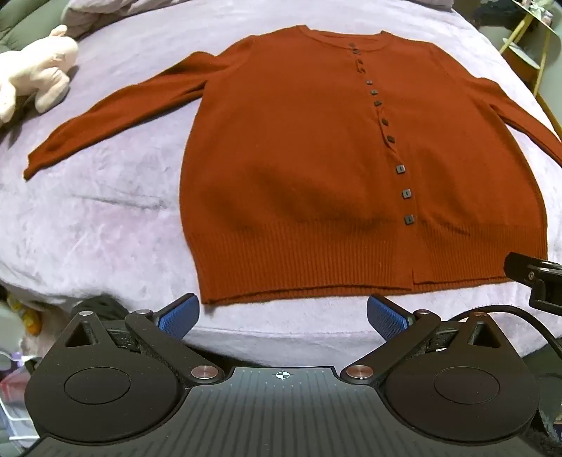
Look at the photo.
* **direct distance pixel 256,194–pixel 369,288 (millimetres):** 141
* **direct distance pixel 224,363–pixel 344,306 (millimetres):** 135
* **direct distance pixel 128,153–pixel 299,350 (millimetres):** 335
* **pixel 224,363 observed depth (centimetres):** 24.1
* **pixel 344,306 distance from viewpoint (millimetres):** 229
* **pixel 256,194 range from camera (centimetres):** 25.5
